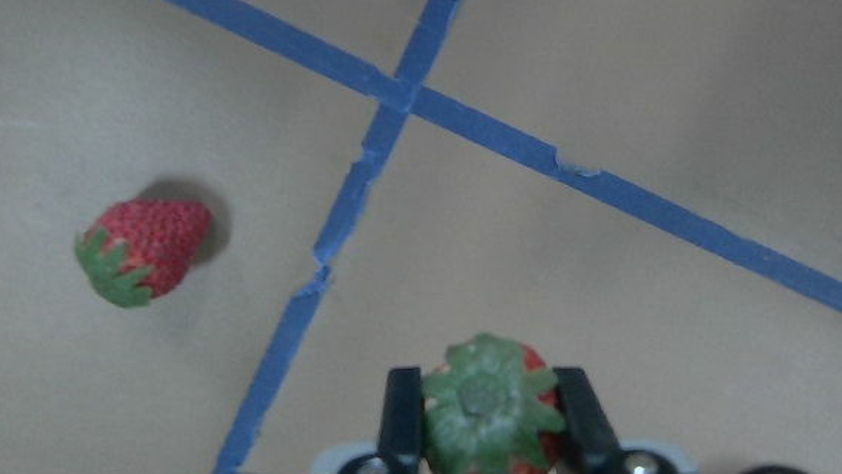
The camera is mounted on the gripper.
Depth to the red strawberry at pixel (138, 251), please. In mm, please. 198 mm
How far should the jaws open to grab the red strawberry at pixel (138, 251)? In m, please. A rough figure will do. 0.04 m
